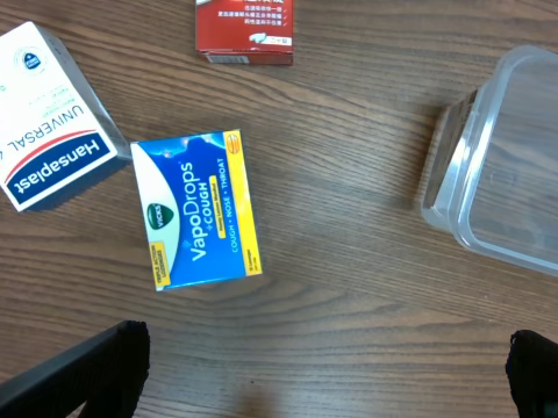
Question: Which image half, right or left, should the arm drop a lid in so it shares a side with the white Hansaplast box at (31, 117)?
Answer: left

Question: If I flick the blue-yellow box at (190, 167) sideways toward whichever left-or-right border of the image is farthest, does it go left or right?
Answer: right

